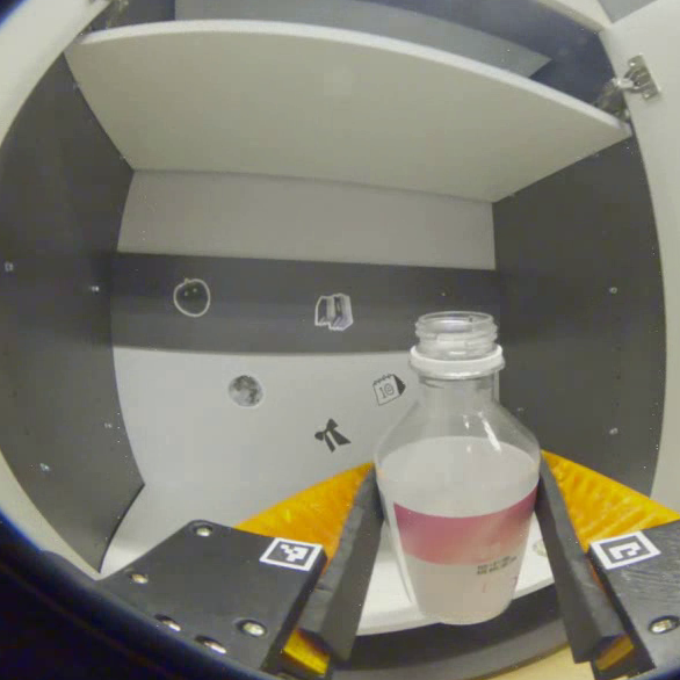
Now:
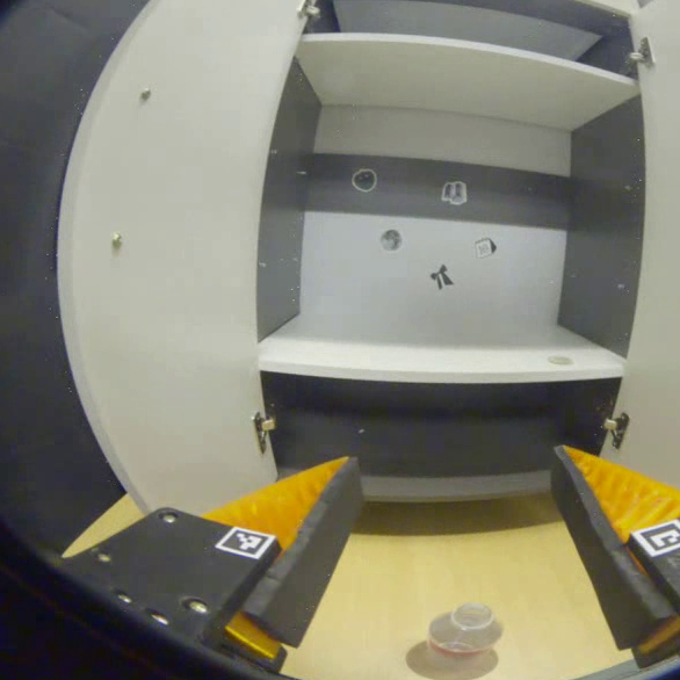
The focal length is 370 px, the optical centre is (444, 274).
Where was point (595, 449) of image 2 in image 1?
hidden
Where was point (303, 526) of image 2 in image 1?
on the gripper
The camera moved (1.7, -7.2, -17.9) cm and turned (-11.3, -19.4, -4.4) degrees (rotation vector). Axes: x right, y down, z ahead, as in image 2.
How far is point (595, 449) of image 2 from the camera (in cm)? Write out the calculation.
Same point in image 1: hidden, so can't triangulate
Depth by eye ≈ 48.8 cm
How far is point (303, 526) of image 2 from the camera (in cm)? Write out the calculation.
Same point in image 1: it moves with the camera, so can't triangulate
Depth by eye ≈ 8.8 cm
